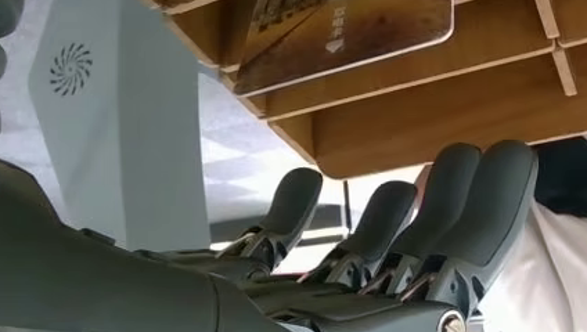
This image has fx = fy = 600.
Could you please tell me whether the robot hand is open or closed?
Open, with fingers extended

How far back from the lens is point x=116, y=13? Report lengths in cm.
86.4

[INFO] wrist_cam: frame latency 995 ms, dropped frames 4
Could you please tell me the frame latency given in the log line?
The frame latency is 995 ms.

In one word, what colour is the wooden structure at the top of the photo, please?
Brown

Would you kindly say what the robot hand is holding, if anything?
It isn't holding anything

